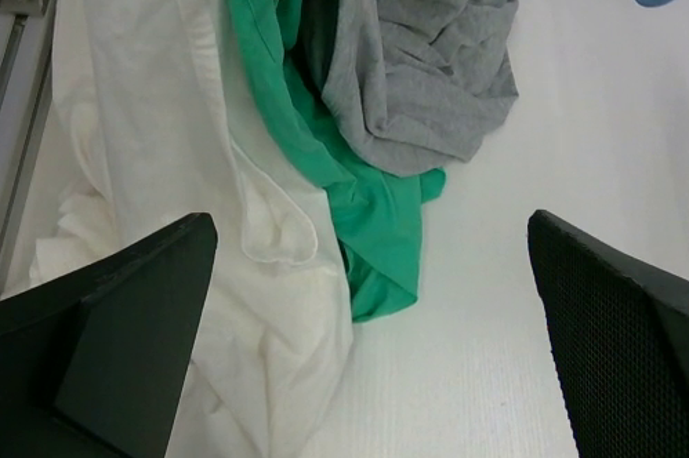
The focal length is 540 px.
> Which of the green garment at [376, 203] and the grey garment at [416, 79] is closer to the fingertips? Reply in plain English.
The green garment is closer.
> Along the tool's pointing axis, how far past the tip is the white garment at [145, 116]? Answer in inches. Reply in plain English.
About 3.1in along the axis.
> Relative to my gripper, is the white garment at [145, 116] on the left or the right? Reply in plain English.
left
